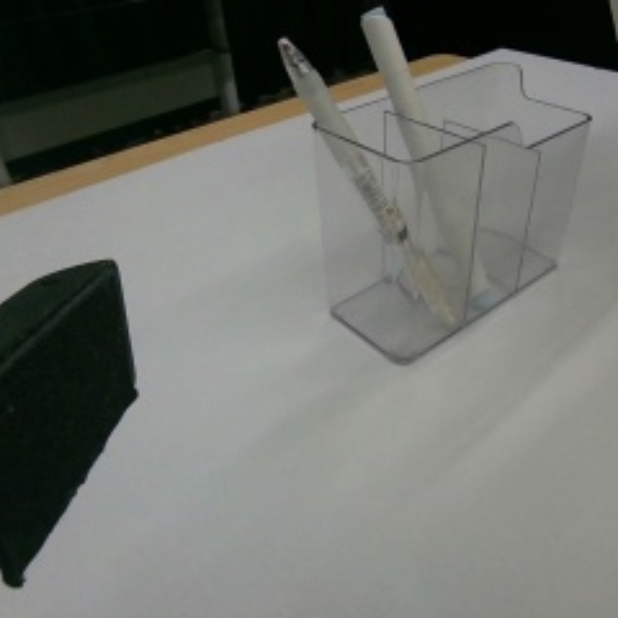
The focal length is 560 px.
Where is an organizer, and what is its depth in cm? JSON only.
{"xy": [480, 194], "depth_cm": 23.2}
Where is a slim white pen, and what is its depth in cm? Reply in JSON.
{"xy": [379, 29], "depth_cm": 23.8}
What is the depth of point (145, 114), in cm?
177.7
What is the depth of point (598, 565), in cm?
18.3
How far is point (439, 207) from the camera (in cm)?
21.9
